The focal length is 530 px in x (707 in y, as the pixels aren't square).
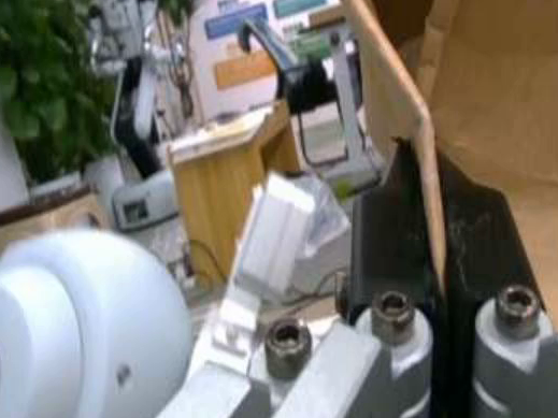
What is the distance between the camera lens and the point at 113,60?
126.38 inches

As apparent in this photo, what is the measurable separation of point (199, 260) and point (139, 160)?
4.155 feet

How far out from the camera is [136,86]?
124.15 inches

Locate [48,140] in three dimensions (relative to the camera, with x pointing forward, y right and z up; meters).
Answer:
(2.890, -1.145, 0.268)

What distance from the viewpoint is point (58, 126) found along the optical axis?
2821 mm

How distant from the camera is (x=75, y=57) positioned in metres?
2.956

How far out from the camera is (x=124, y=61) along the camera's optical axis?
124.77 inches

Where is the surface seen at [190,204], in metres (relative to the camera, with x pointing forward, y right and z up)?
(2.022, -0.313, 0.014)

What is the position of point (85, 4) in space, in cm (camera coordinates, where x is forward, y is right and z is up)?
(308.6, -104.8, 85.3)

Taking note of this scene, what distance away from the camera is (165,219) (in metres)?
3.133

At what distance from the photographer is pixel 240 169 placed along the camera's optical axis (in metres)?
1.973

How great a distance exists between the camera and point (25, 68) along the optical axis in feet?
9.166

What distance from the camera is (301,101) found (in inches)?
112.63
